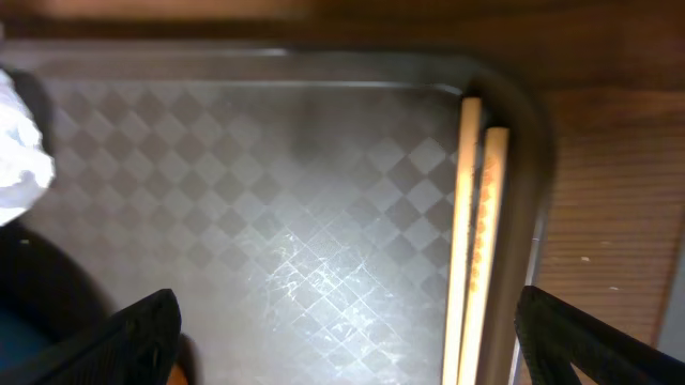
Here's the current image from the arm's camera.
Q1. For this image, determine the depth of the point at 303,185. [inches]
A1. Around 6.2 inches.

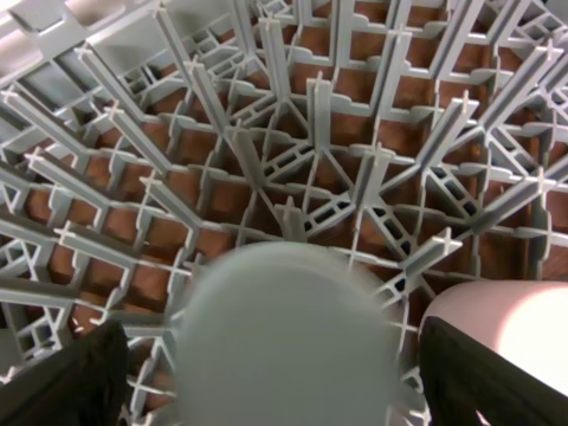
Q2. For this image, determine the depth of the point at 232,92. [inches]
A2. Around 11.6 inches.

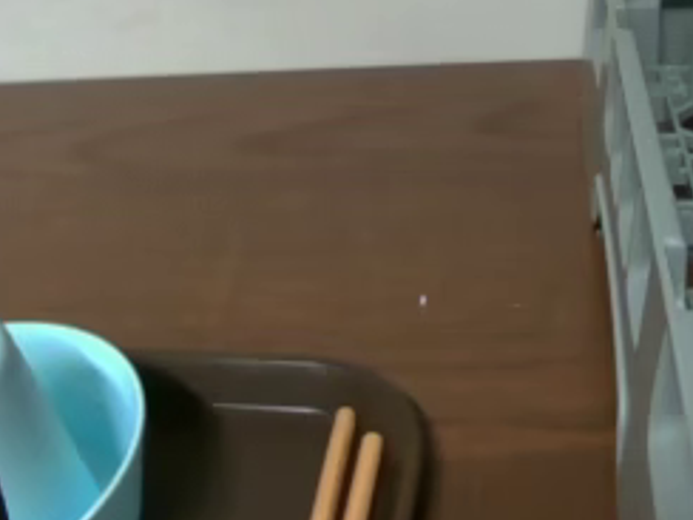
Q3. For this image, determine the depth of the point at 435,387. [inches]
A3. Around 14.1 inches.

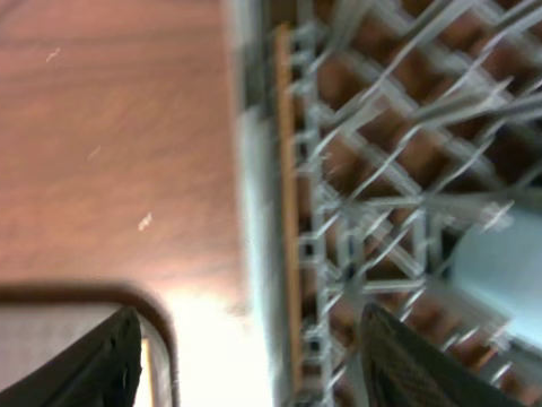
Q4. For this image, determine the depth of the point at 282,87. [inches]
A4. Around 9.0 inches.

